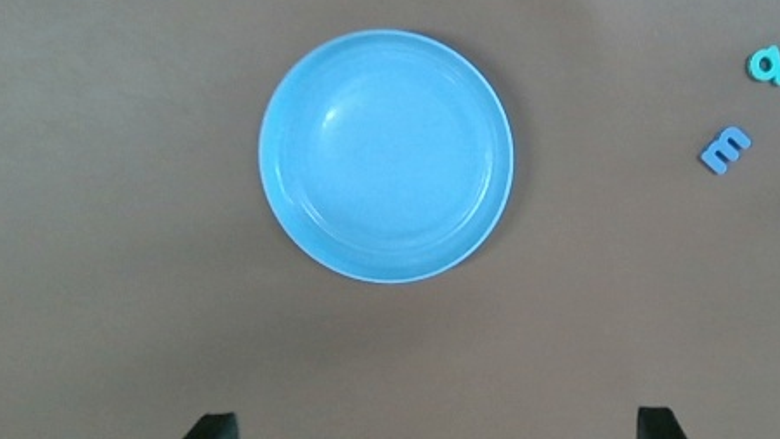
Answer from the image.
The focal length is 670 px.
narrower than 0.4 m, the blue plate at (383, 153)?
yes
please estimate depth for the blue plate at (383, 153)
0.54 m
